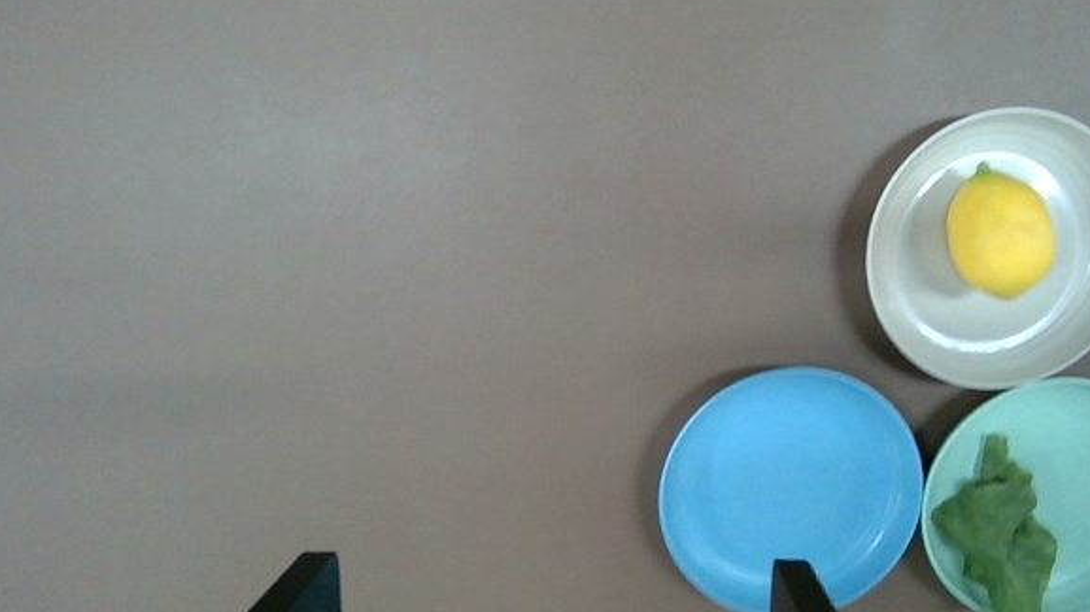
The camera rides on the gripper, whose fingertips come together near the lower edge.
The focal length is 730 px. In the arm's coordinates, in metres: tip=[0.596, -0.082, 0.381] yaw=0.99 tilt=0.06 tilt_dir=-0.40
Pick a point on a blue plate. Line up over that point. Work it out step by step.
Blue plate: pixel (796, 465)
Going straight down, the gripper lands at: (583, 327)
Offset right in the image ≈ 0.160 m
Offset up in the image ≈ -0.108 m
Image right, in the arm's axes = (cos(yaw), sin(yaw)) = (cos(0.99), sin(0.99)) = (0.549, 0.836)
Image up, in the arm's axes = (-sin(yaw), cos(yaw)) = (-0.836, 0.549)
Move = offset right × image right + offset up × image up = 0.160 × (0.549, 0.836) + (-0.108) × (-0.836, 0.549) = (0.178, 0.074) m
Target = tip + move = (0.596, -0.082) + (0.178, 0.074) = (0.774, -0.008) m
Length of the move = √(0.178² + 0.074²) = 0.193 m
Lined up to begin with (within 0.02 m)? 0.193 ≥ 0.02, so no
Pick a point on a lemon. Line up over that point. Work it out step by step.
Lemon: pixel (998, 220)
Going straight down, the gripper lands at: (583, 327)
Offset right in the image ≈ 0.272 m
Offset up in the image ≈ 0.076 m
Image right, in the arm's axes = (cos(yaw), sin(yaw)) = (cos(0.99), sin(0.99)) = (0.549, 0.836)
Image up, in the arm's axes = (-sin(yaw), cos(yaw)) = (-0.836, 0.549)
Move = offset right × image right + offset up × image up = 0.272 × (0.549, 0.836) + 0.076 × (-0.836, 0.549) = (0.086, 0.269) m
Target = tip + move = (0.596, -0.082) + (0.086, 0.269) = (0.682, 0.187) m
Length of the move = √(0.086² + 0.269²) = 0.282 m
Lined up to begin with (within 0.02 m)? 0.282 ≥ 0.02, so no
